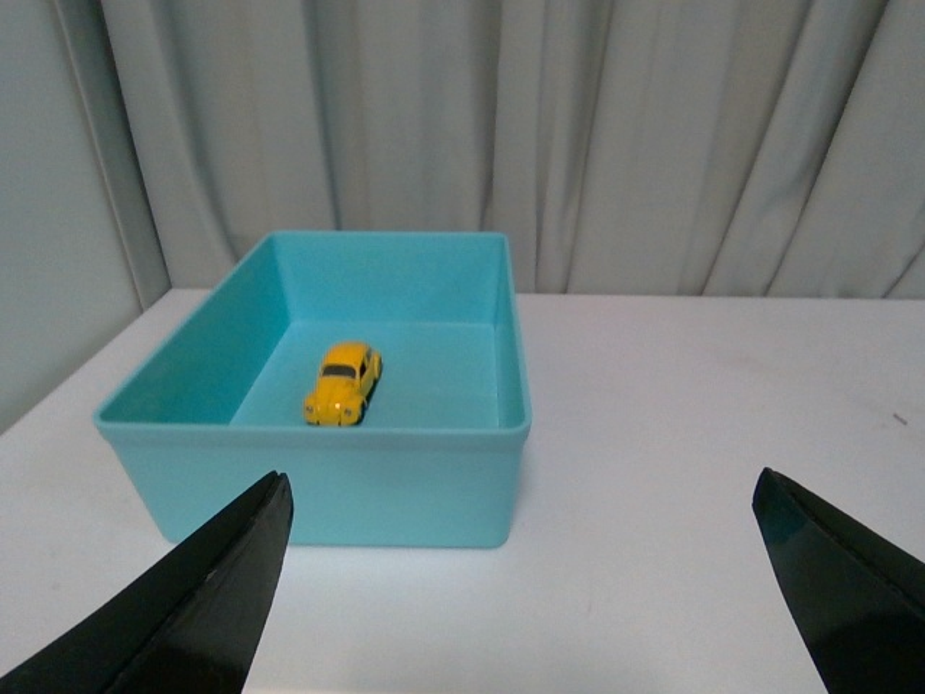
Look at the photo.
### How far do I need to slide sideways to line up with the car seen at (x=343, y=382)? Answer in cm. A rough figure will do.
10 cm left

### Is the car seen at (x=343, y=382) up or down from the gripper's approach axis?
down

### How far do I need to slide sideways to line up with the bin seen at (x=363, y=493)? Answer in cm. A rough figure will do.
7 cm left

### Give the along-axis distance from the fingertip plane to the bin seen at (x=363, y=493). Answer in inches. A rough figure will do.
7 in

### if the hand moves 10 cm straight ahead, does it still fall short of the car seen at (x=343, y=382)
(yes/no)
yes

